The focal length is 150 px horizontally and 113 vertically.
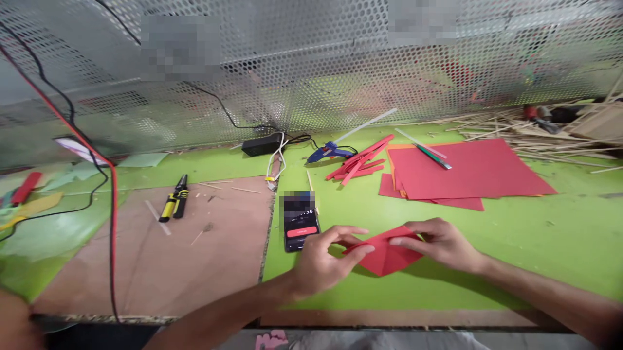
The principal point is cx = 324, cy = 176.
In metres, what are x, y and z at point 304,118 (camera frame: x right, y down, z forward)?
(-0.297, -1.174, 2.336)

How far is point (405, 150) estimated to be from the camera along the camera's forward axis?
1.498ft

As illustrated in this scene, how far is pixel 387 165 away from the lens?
1.406 ft

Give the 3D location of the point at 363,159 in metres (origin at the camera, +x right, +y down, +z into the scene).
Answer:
(0.109, -0.065, 0.434)

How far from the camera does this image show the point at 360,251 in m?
0.22

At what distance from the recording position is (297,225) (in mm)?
343

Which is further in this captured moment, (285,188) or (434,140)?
(434,140)

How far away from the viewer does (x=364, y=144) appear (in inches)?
19.54

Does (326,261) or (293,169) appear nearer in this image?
(326,261)

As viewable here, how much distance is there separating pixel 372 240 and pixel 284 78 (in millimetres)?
2336

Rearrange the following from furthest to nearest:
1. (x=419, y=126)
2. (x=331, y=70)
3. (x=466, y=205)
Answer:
(x=331, y=70) → (x=419, y=126) → (x=466, y=205)

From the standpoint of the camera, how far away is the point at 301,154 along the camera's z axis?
500mm

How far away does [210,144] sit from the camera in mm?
628

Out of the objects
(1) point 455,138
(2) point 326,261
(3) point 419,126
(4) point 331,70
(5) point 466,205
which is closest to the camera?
(2) point 326,261

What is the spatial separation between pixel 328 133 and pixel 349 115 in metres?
1.97

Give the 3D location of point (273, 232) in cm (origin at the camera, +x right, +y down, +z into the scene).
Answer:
(-11.4, 16.6, 34.6)

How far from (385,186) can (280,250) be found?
308mm

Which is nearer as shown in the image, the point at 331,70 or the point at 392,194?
the point at 392,194

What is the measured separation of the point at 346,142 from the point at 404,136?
0.607 feet

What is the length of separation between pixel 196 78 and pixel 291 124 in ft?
4.19

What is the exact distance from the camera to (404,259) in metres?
0.25

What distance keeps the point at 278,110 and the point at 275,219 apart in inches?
97.31

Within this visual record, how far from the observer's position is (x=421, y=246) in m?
0.21
